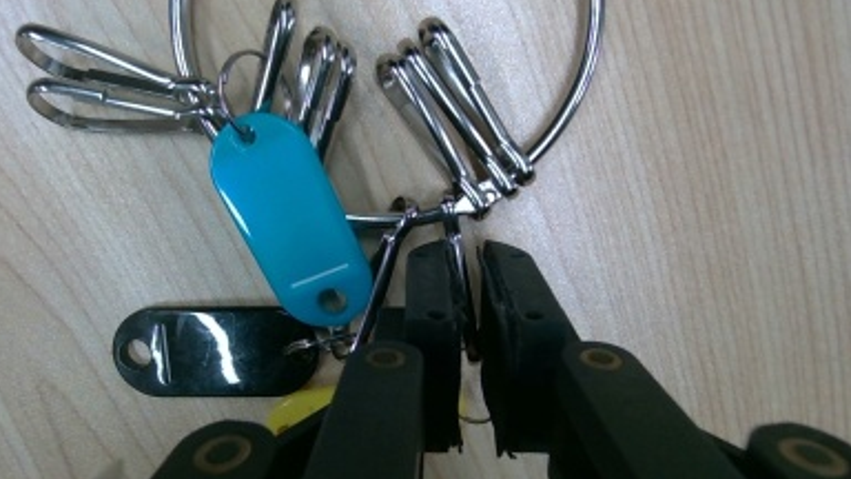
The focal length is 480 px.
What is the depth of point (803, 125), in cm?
10.9
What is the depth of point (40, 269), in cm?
10.7
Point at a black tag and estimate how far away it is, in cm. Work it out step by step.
Pixel: (204, 351)
Edge pixels: (114, 351), (324, 351)
Apparent span = 324 - 114 = 210 px
Physical span: about 4.8 cm
Depth = focal length * physical span / apparent span = 480 * 4.8 / 210 = 11.0 cm
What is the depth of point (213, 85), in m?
0.101
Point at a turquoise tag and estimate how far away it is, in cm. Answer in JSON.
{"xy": [286, 222], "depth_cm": 9.7}
